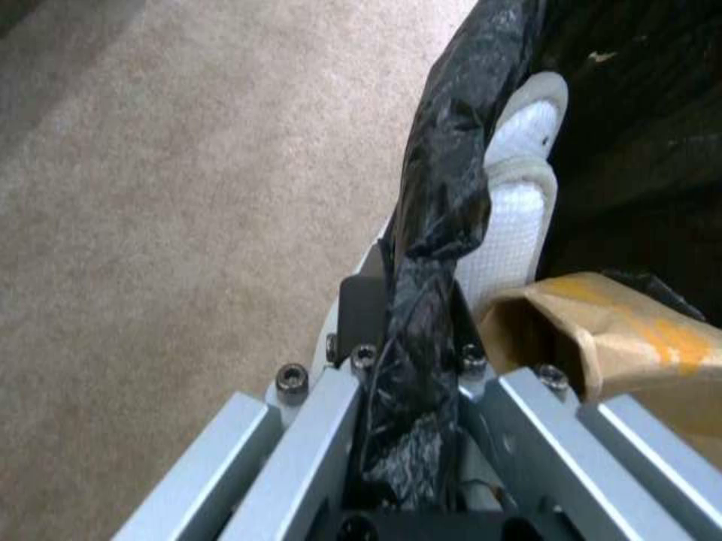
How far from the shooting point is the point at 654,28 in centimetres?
14.7

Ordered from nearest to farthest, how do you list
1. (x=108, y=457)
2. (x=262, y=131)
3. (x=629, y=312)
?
(x=629, y=312)
(x=108, y=457)
(x=262, y=131)

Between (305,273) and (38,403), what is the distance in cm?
30.4

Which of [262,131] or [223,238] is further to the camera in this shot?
[262,131]

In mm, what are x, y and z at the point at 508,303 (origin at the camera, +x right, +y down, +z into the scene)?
(66, 12, 163)

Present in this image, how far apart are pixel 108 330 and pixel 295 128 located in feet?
1.168

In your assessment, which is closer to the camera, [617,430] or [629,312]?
[617,430]

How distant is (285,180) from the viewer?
573 millimetres

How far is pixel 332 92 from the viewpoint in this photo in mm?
685

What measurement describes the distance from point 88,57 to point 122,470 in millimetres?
492

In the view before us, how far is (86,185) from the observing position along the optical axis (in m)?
0.485

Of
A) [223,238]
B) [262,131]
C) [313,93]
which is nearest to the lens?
[223,238]

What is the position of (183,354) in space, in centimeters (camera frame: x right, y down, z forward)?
(-20.5, 7.5, 42.8)

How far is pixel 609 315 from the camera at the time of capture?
0.140 metres

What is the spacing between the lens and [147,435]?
0.385m

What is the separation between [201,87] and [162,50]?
0.297 ft

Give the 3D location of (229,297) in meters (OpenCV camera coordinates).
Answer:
(-0.167, 0.027, 0.472)

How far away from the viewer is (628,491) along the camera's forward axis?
6.2 centimetres

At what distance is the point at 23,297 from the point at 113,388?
0.440ft

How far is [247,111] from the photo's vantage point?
0.614 metres

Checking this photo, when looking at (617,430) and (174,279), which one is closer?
(617,430)

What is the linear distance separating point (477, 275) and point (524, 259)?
0.022 metres

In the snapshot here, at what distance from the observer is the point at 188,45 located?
645 mm
